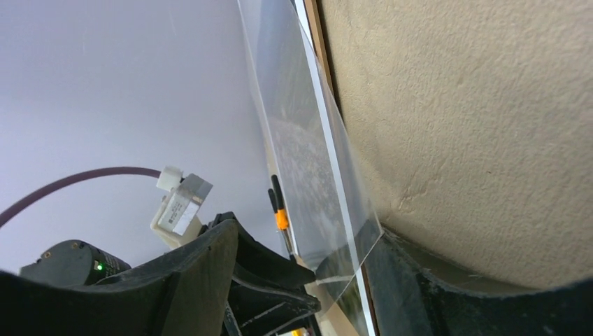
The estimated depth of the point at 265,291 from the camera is 273 mm.
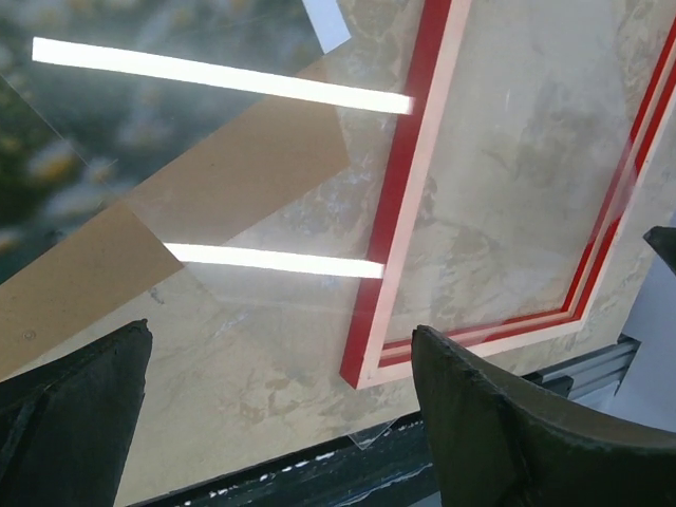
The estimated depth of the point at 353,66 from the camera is 248 mm.
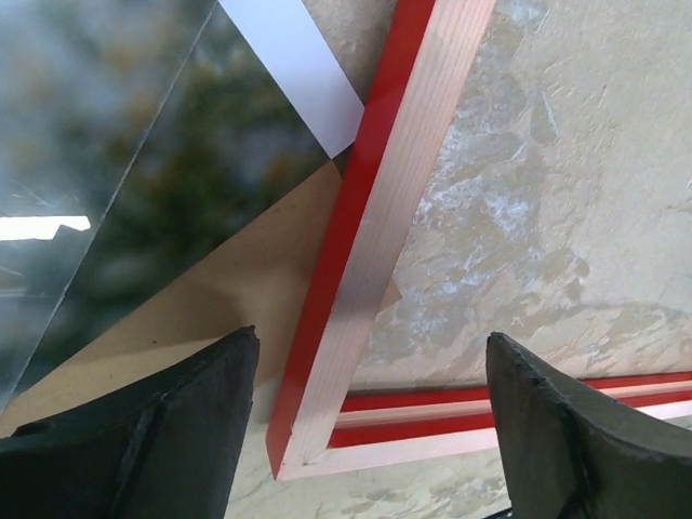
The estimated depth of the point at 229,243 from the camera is 140 mm.
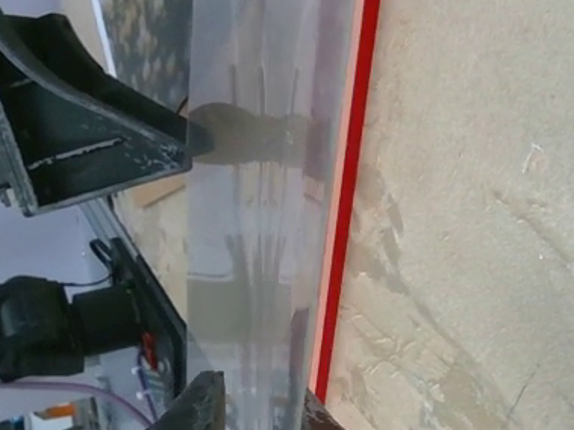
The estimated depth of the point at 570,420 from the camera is 188 mm.
